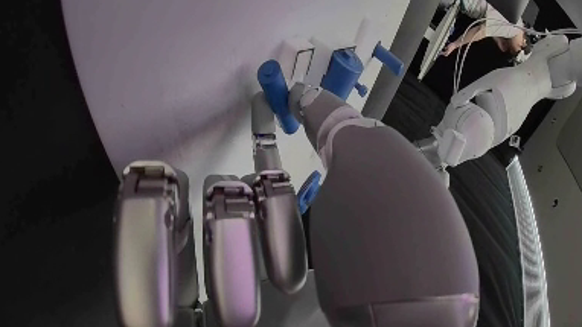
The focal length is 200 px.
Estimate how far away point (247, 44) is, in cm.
10.7
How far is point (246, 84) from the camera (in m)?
0.124
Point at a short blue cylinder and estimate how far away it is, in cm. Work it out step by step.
Pixel: (343, 70)
Edges: (330, 66), (357, 79)
Size in pixels = √((357 − 330)² + (79 − 66)²) = 30 px
Actual size ≈ 2.4 cm
Depth = focal length × actual size ÷ size in pixels = 200 × 2.4 ÷ 30 = 16.0 cm
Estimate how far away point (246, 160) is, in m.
0.172
